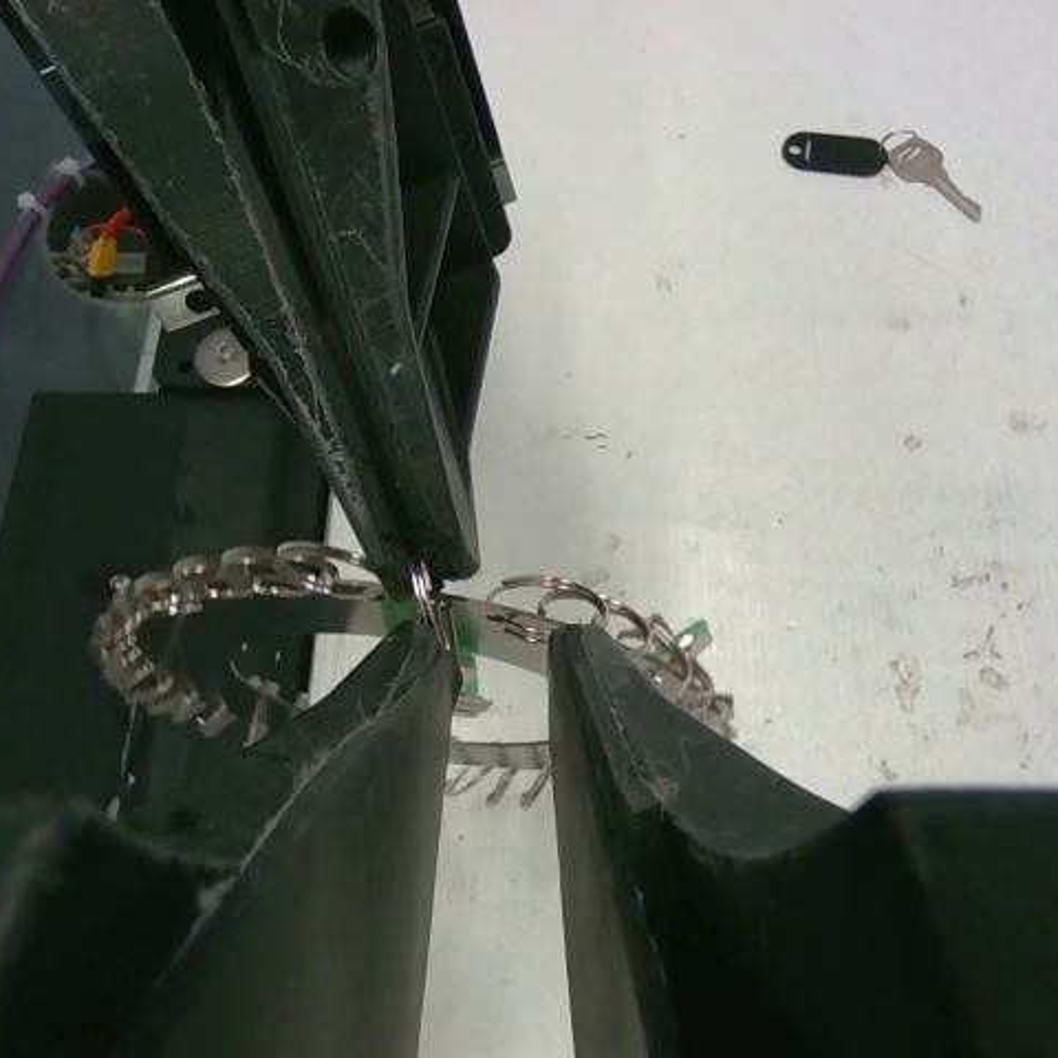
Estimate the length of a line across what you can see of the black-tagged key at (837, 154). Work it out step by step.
Real span ≈ 4.8 cm
Edges: (783, 149), (886, 159)
Apparent span = sqrt((886 - 783)^2 + (159 - 149)^2) = 103 px
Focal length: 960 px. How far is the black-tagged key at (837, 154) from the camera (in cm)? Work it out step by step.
Depth = focal length * real span / apparent span = 960 * 4.8 / 103 = 44.7 cm
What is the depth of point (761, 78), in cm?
47.0
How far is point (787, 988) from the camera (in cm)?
4.0
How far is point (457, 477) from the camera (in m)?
0.157
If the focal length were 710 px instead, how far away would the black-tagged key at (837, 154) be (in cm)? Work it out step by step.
Depth = focal length * real span / apparent span = 710 * 4.8 / 103 = 33.1 cm
